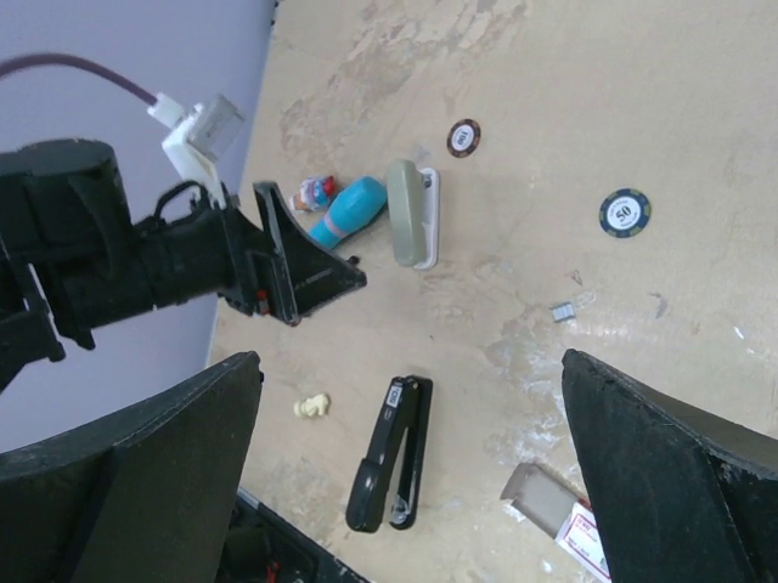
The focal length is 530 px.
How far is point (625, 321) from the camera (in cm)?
41.2
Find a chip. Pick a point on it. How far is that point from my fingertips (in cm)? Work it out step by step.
Where the fingertips would meet: pixel (405, 392), depth ≈ 14.8 cm
Chip: pixel (626, 209), depth ≈ 41.9 cm
Forward = object depth - fingertip depth = 41.9 - 14.8 = 27.1 cm
Right of the fingertips ≈ 17.3 cm
Down from the fingertips ≈ -9.7 cm
Distance = √(forward² + right² + down²) = √(27.1² + 17.3² + (-9.7)²) = 33.6 cm
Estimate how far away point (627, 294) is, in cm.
41.2
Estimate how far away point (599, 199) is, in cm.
43.6
